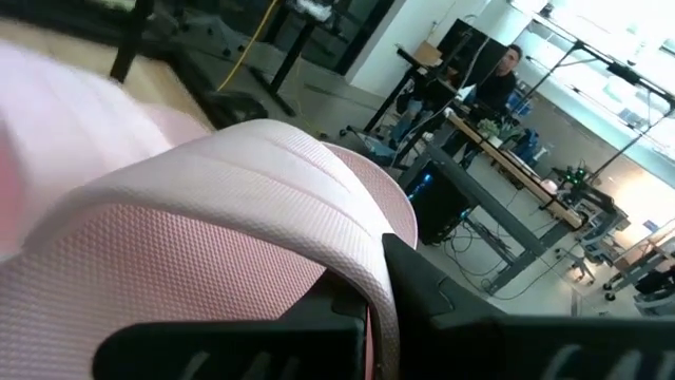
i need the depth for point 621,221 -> Point 621,221 sits about 160.2 inches away.
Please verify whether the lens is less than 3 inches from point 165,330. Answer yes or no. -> Yes.
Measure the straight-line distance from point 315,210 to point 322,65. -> The distance is about 217.1 inches.
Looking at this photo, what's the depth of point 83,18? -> Depth: 14.6 inches.
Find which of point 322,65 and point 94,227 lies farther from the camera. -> Point 322,65 is further away.
